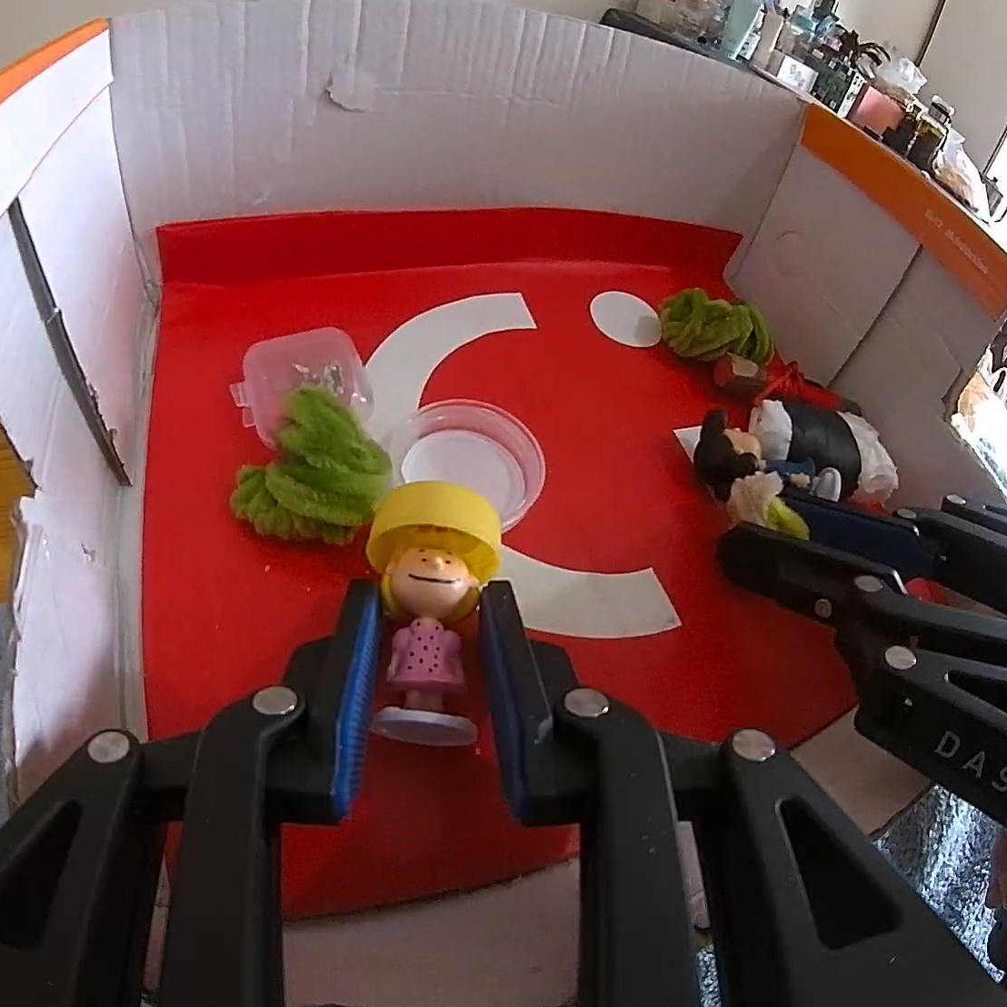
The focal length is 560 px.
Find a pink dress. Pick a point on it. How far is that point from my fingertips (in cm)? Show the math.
Where the fingertips would meet: at (428, 601), depth ≈ 13.1 cm
Pink dress: at (425, 649), depth ≈ 11.1 cm
Ahead = object depth − fingertip depth = 11.1 − 13.1 = -2.0 cm
Right of the fingertips ≈ -0.1 cm
Down from the fingertips ≈ 0.5 cm
Total distance = √(ahead² + right² + down²) = √((-2.0)² + (-0.1)² + 0.5²) = 2.1 cm
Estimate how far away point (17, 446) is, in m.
0.082
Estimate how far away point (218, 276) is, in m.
0.187
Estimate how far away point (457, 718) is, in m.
0.100
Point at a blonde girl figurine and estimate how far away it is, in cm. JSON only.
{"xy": [435, 533], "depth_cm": 11.8}
